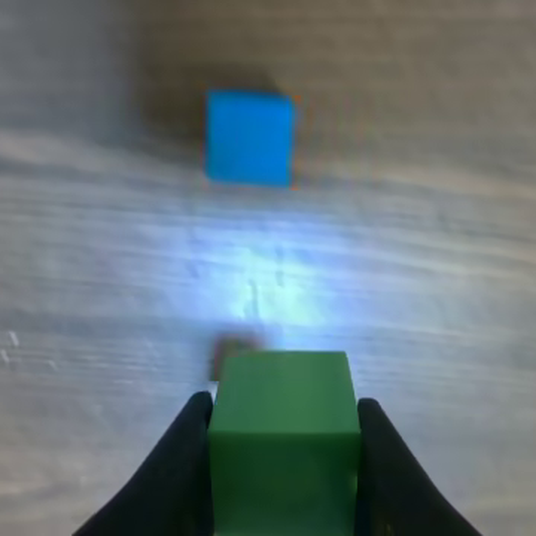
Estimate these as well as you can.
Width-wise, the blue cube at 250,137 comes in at 3 cm.
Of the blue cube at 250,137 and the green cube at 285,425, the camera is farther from the blue cube.
